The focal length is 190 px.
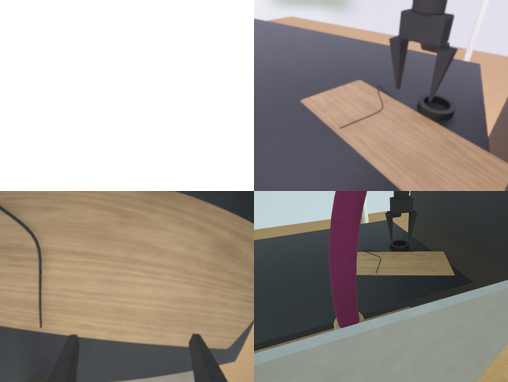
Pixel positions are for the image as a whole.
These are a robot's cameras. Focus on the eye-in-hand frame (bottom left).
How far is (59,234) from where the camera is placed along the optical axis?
0.576 feet

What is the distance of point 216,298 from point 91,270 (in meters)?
0.162

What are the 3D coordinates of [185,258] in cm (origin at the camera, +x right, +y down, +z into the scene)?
(6.3, -3.1, 19.8)

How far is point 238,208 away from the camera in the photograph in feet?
0.528

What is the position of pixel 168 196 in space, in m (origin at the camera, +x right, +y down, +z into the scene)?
(0.037, -0.083, 0.158)

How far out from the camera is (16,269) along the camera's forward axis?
195 millimetres

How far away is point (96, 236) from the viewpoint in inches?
7.11

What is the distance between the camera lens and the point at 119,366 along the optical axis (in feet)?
1.094

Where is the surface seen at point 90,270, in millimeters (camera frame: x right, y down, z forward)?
(-40, -18, 204)

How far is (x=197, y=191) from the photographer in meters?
0.154

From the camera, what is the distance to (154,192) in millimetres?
156

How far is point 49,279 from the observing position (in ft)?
0.681

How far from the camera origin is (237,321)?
266 millimetres
